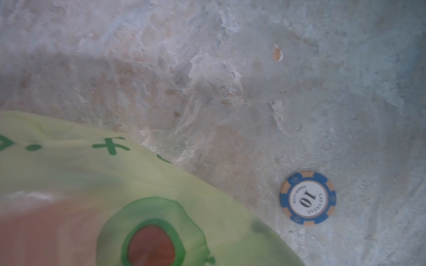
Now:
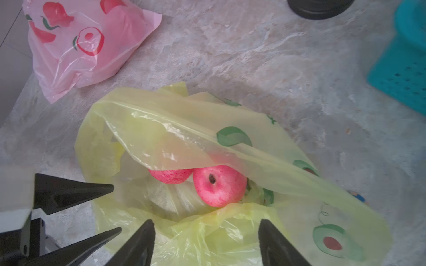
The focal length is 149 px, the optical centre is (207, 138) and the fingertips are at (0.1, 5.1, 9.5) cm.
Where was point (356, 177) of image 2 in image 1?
[307, 142]
